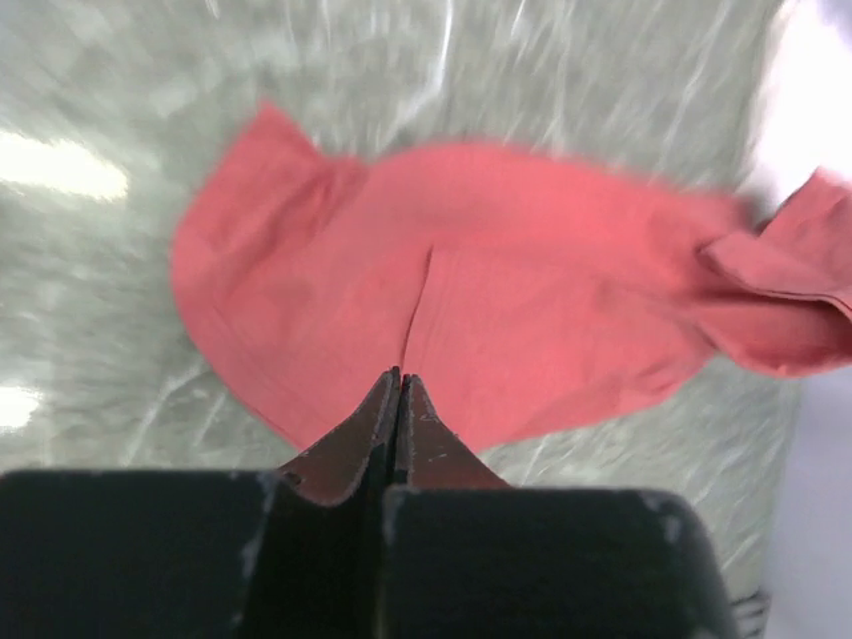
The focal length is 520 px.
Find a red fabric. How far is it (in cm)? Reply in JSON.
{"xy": [551, 292], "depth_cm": 37.6}
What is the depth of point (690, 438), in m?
0.567
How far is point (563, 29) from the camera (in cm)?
40.2
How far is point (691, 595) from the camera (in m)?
0.029
